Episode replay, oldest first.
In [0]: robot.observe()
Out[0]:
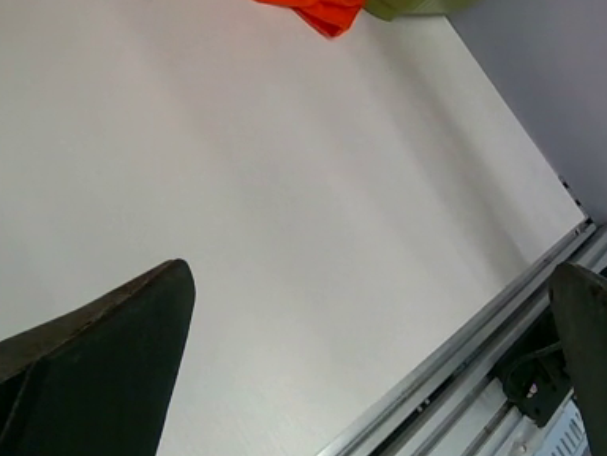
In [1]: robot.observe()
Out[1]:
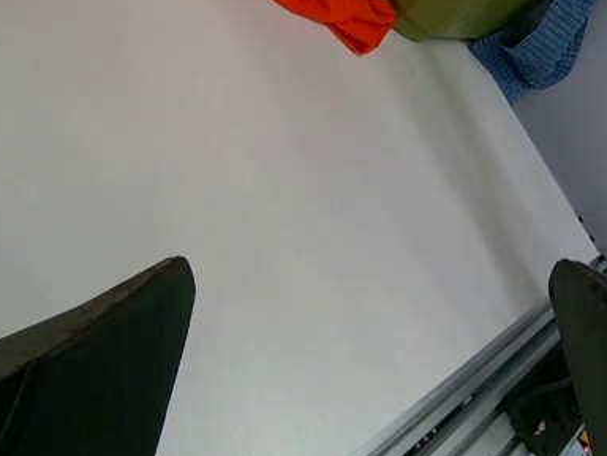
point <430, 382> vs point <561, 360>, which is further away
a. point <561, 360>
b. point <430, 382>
a. point <561, 360>

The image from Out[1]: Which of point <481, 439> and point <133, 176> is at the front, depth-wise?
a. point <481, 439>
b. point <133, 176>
b. point <133, 176>

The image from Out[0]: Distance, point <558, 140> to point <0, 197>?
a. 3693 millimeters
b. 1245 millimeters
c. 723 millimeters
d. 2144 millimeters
c. 723 millimeters

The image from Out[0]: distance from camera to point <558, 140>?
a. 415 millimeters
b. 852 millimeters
b. 852 millimeters

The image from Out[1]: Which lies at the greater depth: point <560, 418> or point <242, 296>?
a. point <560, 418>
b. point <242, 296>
a. point <560, 418>

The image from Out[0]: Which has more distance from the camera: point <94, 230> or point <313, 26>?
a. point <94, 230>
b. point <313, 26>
b. point <313, 26>

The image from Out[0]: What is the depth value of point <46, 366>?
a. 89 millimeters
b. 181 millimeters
a. 89 millimeters

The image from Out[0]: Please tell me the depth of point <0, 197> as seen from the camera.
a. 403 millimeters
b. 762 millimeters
a. 403 millimeters

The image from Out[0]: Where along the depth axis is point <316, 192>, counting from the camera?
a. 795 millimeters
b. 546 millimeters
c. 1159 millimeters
b. 546 millimeters

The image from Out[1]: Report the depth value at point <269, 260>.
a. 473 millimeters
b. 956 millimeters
a. 473 millimeters

